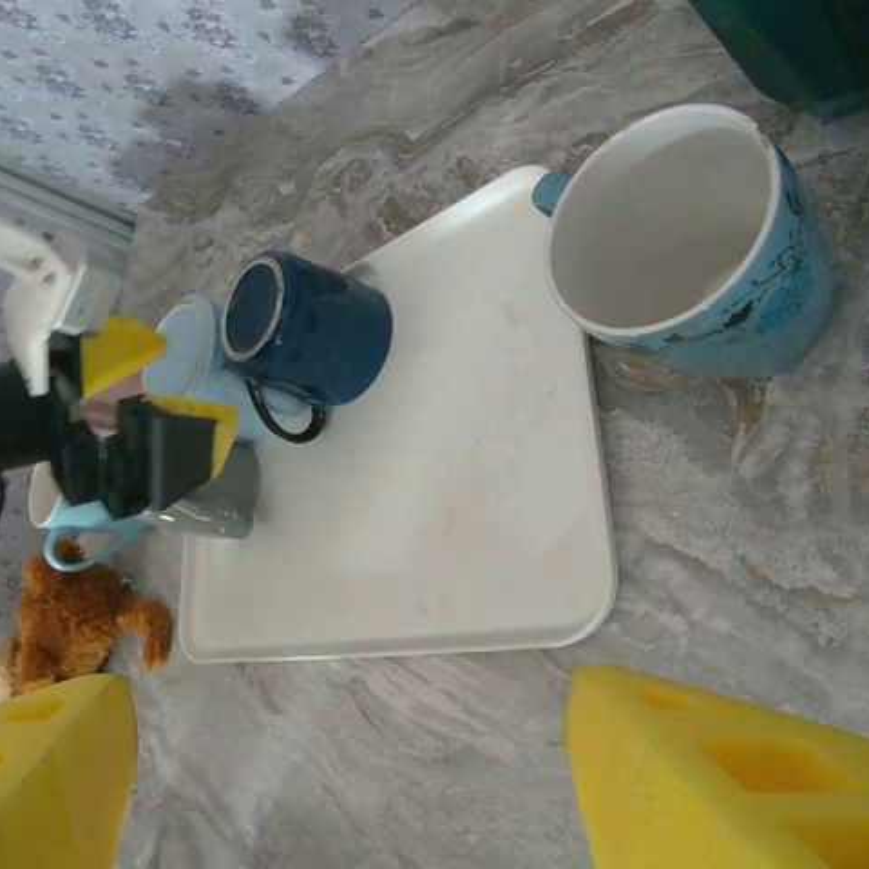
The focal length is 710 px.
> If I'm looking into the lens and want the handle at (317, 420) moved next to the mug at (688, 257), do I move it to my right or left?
left
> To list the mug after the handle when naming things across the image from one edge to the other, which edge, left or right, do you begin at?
left
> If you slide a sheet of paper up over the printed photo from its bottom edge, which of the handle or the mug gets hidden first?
the handle
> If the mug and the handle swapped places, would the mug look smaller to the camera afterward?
yes
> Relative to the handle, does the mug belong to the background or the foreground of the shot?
the foreground
